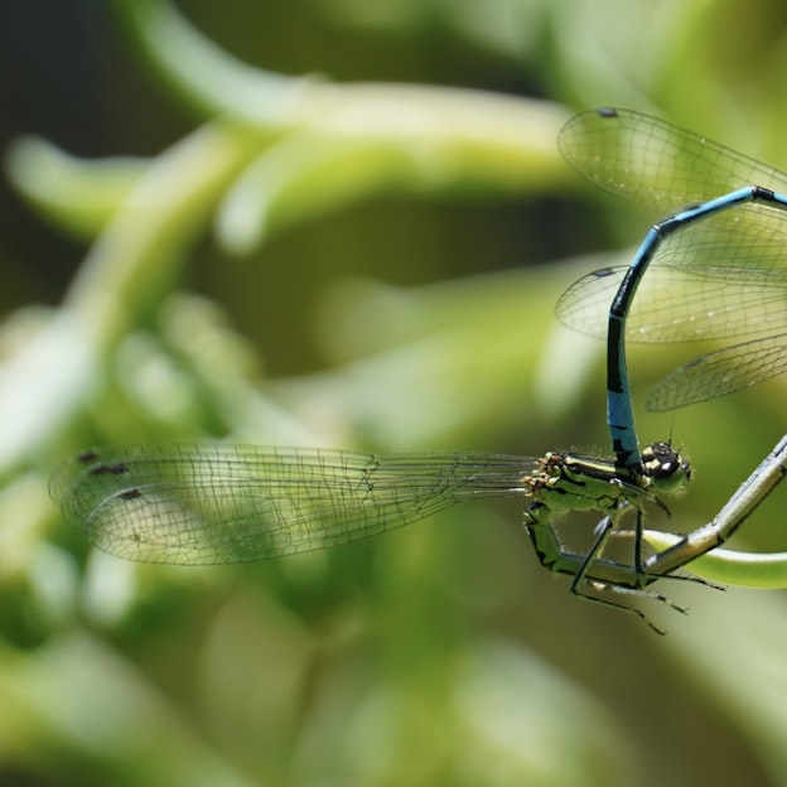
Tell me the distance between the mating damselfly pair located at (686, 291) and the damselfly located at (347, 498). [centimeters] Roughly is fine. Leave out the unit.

2

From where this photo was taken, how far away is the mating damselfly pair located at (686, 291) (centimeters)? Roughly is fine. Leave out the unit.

9

